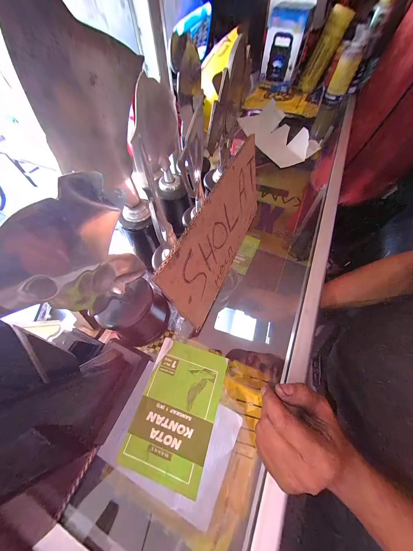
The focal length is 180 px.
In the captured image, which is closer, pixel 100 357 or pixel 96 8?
pixel 100 357

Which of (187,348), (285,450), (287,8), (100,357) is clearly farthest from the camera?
(287,8)

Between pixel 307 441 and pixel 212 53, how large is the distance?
0.868m

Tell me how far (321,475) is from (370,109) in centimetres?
105.0

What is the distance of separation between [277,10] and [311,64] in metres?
0.189

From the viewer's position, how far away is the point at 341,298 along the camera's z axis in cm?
39.7

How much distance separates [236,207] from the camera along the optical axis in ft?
1.030

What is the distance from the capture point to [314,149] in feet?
1.652

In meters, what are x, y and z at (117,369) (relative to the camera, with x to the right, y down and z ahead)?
(-0.121, 0.128, 0.251)

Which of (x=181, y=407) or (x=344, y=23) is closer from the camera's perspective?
(x=181, y=407)

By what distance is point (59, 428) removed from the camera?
0.645 feet

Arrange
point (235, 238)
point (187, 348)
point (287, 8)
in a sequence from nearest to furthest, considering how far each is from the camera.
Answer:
point (187, 348), point (235, 238), point (287, 8)

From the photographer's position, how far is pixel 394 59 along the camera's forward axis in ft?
1.940

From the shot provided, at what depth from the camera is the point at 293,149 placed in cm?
53.6

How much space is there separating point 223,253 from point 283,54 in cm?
81.6

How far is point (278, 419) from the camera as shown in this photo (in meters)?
0.186

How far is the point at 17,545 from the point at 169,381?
0.672 ft

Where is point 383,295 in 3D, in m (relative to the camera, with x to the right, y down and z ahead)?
(0.348, 0.040, 0.362)

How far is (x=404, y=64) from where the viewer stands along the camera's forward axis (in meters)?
0.588

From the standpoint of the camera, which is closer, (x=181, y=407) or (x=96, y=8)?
(x=181, y=407)

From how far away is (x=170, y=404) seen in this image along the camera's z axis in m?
0.255

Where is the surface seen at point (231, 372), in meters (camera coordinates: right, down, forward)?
(0.055, 0.212, 0.400)

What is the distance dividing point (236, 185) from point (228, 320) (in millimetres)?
352
